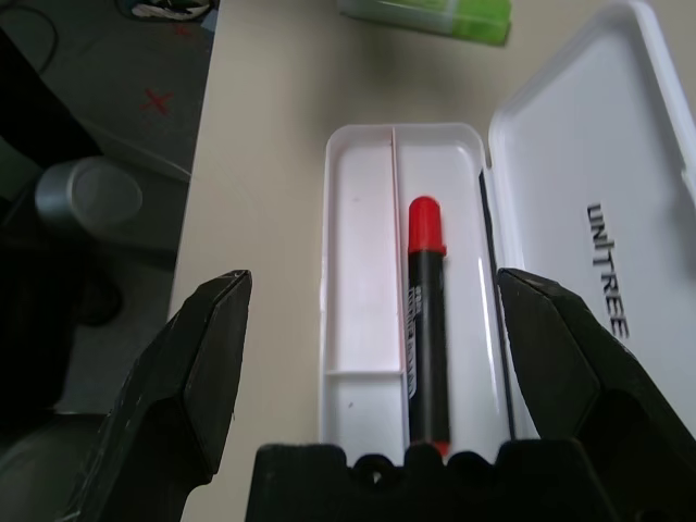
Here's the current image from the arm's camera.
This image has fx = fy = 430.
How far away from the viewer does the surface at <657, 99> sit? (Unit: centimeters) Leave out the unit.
15.5
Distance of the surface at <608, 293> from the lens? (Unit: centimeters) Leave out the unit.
16.5
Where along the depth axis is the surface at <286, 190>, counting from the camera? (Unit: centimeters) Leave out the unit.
25.2
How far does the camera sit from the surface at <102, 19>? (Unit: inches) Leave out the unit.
50.7
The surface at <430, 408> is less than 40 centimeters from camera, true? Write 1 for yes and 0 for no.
1
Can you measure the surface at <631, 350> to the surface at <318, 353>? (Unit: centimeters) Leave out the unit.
13.3
